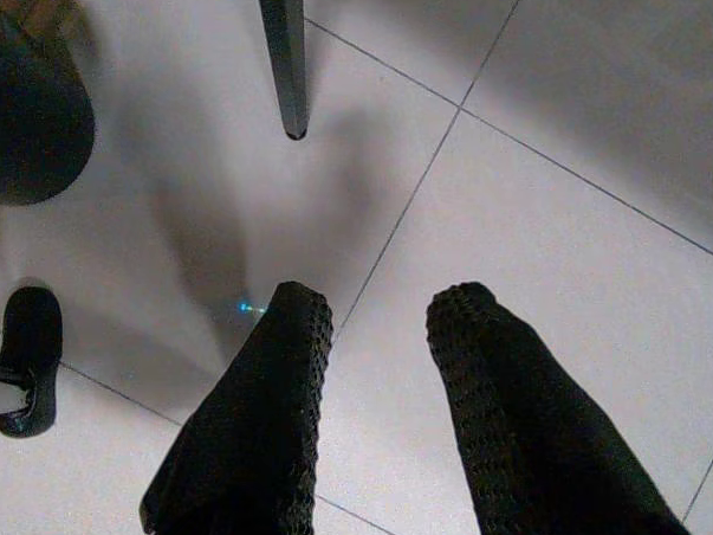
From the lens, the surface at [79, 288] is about 58.8 cm away.
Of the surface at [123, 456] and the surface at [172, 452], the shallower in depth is the surface at [172, 452].
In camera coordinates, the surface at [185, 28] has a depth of 59.8 cm.
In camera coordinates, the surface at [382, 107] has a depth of 62.5 cm.
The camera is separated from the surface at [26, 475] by 58.1 cm.
